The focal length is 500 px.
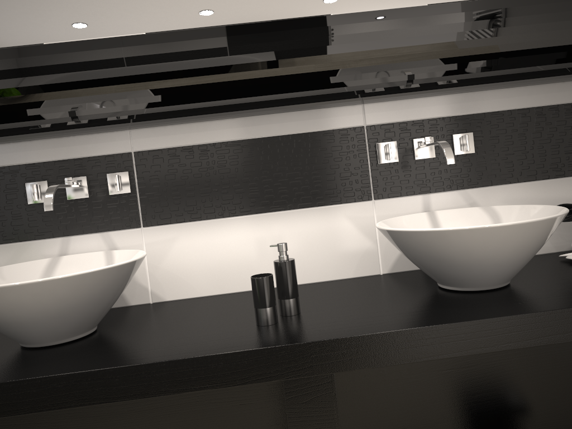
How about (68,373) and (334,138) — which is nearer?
(68,373)

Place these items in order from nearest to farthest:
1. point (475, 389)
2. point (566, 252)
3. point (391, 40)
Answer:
point (391, 40), point (475, 389), point (566, 252)

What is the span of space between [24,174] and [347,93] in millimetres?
1186

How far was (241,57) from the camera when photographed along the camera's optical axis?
1565 mm

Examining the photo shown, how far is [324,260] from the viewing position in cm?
184

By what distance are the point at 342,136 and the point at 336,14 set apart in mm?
444

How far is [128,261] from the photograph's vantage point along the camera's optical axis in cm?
140

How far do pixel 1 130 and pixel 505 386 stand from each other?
1.90 m

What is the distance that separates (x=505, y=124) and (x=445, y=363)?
2.96 feet

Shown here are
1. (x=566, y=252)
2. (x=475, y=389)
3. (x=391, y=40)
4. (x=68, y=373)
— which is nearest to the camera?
(x=68, y=373)

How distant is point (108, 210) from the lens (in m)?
1.80

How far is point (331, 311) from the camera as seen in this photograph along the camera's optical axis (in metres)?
1.42

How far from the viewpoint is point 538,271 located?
5.31 ft

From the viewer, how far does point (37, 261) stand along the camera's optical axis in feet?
5.61

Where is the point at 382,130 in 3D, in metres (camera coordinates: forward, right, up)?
(1.84, 0.36, 0.25)

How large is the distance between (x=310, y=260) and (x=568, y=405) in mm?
1018

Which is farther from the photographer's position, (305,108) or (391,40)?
(305,108)

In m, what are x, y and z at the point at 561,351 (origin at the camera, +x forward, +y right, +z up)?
(1.70, 0.95, -0.53)

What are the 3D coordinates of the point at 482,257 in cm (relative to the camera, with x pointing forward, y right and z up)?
(134, 53, -16)

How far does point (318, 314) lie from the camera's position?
140cm

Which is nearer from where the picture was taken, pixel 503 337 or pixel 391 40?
pixel 503 337

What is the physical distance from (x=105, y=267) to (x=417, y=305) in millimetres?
859

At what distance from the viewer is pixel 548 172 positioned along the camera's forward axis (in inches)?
73.7
